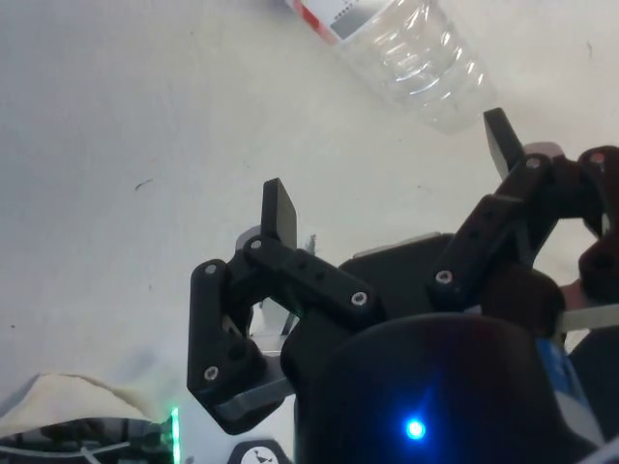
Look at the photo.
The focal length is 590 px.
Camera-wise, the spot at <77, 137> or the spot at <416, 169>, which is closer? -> the spot at <77, 137>
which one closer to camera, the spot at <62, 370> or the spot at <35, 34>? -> the spot at <35, 34>
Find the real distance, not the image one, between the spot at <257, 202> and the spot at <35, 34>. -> 19.8 cm
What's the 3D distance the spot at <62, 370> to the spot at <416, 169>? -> 40.9 cm
